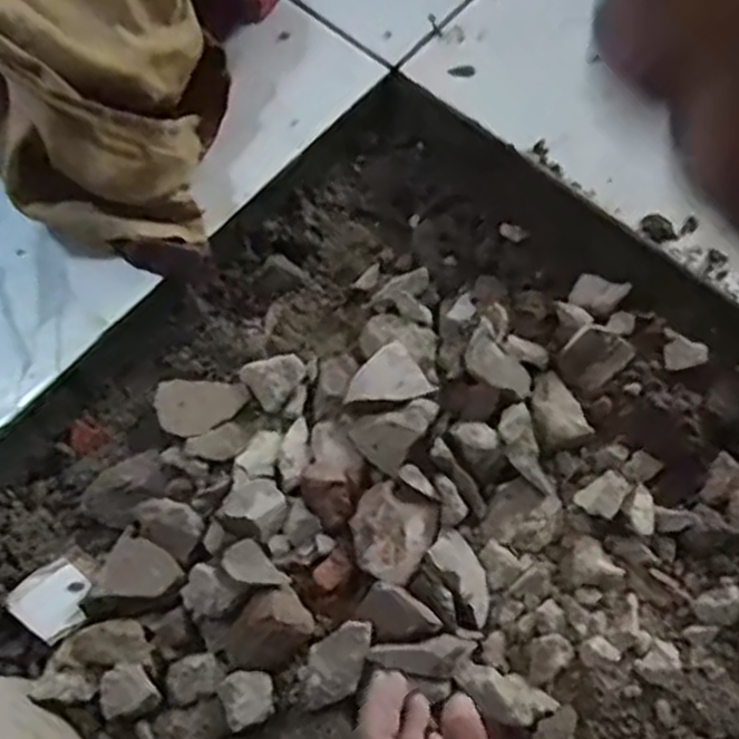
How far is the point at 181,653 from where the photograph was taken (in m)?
0.590

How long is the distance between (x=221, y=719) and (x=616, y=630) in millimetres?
286

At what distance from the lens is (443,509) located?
601mm

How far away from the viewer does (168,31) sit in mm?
633

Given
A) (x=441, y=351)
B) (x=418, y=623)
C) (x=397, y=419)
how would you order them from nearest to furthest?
(x=418, y=623), (x=397, y=419), (x=441, y=351)

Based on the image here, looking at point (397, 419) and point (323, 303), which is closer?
point (397, 419)

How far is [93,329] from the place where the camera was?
25.14 inches

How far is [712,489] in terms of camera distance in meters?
0.606

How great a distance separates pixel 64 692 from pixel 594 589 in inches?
14.87

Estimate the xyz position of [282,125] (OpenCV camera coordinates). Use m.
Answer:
(-0.068, -0.195, 0.705)

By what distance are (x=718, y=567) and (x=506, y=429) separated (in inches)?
7.46

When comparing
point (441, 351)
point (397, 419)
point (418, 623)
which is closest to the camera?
point (418, 623)

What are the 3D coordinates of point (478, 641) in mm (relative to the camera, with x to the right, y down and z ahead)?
(79, 195, 568)

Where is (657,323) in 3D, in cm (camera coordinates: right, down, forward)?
(22.5, -3.5, 63.5)

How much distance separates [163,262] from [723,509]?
47.2cm

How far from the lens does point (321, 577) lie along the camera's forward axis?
589mm

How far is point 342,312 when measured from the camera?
0.694 metres

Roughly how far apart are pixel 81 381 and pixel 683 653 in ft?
1.624

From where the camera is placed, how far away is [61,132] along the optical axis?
60.7 centimetres

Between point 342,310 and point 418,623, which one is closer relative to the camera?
point 418,623

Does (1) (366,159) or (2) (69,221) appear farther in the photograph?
(1) (366,159)

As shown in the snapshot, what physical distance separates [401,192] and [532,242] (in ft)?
0.388

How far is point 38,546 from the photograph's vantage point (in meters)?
0.618
